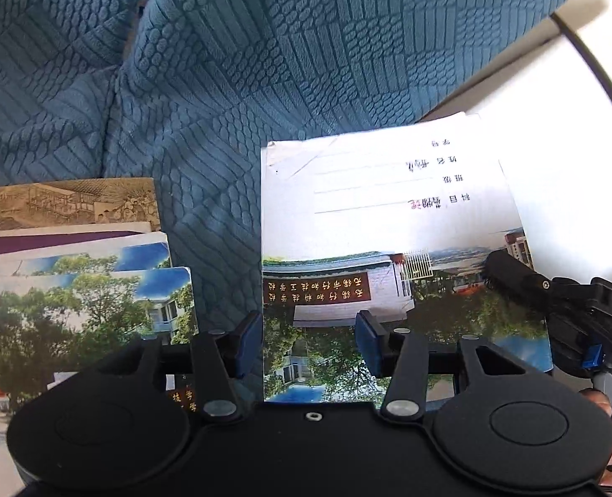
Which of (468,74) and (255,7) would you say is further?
(468,74)

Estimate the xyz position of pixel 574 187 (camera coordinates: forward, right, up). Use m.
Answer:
(0.284, 0.341, 0.076)

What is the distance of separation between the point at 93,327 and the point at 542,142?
0.50 meters

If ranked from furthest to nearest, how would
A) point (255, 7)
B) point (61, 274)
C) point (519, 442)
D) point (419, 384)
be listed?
point (255, 7), point (61, 274), point (419, 384), point (519, 442)

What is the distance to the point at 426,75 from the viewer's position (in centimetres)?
29.9

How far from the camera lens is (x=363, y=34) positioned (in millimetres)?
239

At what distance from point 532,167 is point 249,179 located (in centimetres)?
36.6

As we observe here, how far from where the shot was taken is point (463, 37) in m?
0.24

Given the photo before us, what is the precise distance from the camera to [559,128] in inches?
11.56

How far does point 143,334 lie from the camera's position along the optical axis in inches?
5.29

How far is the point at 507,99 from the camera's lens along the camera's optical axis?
355 millimetres

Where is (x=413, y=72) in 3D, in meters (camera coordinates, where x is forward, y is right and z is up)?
(0.294, 0.118, 0.194)

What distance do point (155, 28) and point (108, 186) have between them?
12.5 centimetres

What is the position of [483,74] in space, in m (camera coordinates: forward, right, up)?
(0.374, 0.274, 0.268)

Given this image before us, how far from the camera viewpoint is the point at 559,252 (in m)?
0.31

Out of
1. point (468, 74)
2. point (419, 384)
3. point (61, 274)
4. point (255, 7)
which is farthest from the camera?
point (468, 74)

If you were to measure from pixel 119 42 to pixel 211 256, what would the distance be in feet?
0.66

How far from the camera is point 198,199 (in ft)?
0.74

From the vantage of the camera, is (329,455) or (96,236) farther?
(96,236)

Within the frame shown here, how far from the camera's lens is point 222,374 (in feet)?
0.24

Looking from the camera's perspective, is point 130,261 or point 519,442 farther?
point 130,261

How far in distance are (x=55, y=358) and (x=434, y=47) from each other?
1.290 ft

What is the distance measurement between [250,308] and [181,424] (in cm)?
16.9
